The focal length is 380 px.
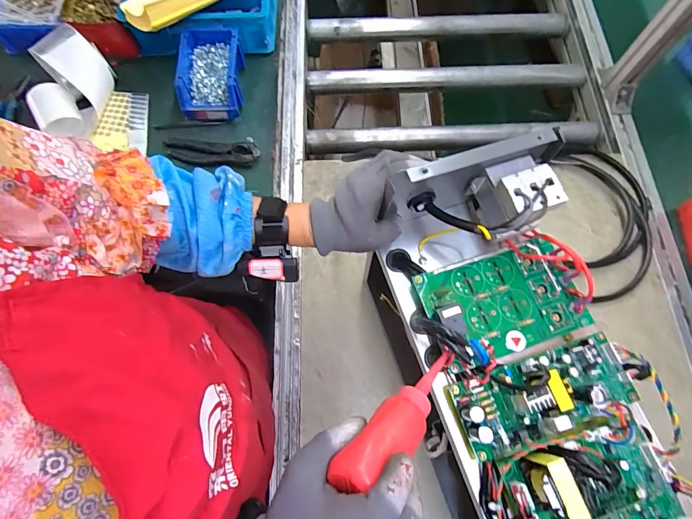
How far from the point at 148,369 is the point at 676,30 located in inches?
35.25

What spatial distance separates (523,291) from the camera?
1.367 feet

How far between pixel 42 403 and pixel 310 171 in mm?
580

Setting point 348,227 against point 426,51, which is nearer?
point 348,227

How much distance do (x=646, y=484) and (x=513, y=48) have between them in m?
0.90

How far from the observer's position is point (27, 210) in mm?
213

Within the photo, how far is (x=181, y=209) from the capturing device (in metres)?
0.37

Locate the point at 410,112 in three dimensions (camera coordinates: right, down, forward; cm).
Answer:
(17.7, -40.3, 104.9)

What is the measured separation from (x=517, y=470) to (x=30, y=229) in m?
0.43

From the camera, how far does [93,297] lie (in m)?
0.23

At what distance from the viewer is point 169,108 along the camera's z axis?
71.4cm

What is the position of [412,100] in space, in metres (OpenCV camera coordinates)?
(0.178, -0.426, 1.024)

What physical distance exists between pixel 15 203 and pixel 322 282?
461 millimetres

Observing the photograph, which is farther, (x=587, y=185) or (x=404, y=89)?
(x=404, y=89)

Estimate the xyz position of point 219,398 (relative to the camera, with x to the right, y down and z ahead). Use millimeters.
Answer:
(-96, 106, 291)

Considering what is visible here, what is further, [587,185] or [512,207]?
[587,185]

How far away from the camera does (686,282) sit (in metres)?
0.64

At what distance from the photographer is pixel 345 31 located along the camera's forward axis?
852 millimetres

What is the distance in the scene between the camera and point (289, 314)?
62.7cm

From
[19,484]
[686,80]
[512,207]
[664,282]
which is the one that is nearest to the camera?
[19,484]

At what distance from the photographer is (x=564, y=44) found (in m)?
0.88

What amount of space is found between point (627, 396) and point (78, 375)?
0.47 meters

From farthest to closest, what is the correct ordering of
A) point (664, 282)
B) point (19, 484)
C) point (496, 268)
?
1. point (664, 282)
2. point (496, 268)
3. point (19, 484)
